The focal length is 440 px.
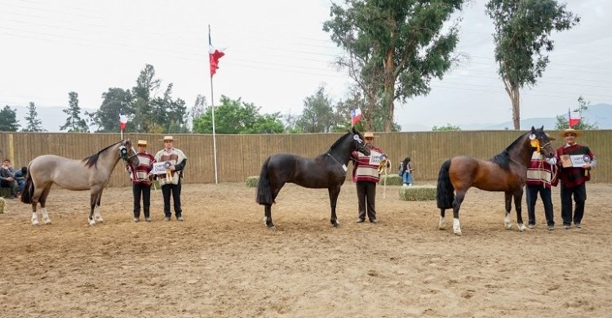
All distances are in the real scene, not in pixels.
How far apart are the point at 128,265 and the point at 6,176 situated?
10568 mm

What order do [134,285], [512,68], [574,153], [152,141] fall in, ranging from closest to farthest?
[134,285], [574,153], [152,141], [512,68]

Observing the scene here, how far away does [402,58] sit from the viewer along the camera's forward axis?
2597 centimetres

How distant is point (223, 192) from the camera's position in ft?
52.0

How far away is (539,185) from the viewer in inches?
310

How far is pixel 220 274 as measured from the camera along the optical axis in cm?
500

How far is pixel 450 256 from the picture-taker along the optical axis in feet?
18.8

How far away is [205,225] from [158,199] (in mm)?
5378

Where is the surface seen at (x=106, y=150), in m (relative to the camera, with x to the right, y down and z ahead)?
(-4.16, -0.17, 9.13)

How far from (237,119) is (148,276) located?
114ft

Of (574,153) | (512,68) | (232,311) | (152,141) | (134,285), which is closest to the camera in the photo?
(232,311)

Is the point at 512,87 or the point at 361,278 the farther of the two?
the point at 512,87

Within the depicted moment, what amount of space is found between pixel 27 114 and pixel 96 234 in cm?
4929

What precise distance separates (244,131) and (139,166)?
97.7 ft

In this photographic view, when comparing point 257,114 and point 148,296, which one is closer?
point 148,296

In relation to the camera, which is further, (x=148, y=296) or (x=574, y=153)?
(x=574, y=153)

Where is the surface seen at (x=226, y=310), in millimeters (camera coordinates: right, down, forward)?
(-697, 1322, 3838)

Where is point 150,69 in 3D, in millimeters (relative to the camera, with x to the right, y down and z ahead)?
(-16784, -9691, 47312)

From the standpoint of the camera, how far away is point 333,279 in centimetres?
471

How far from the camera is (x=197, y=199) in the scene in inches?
543

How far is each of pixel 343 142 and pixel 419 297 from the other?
4820 millimetres

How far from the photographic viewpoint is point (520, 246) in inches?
248

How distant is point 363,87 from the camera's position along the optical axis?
1066 inches
